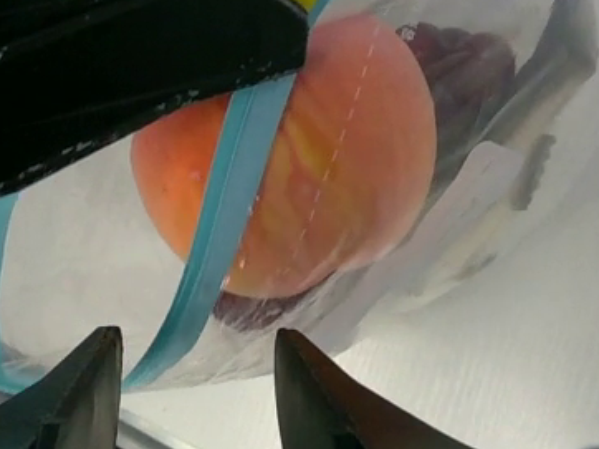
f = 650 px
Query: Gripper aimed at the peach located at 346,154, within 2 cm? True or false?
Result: False.
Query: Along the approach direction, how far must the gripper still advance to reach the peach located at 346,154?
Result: Roughly 3.2 cm.
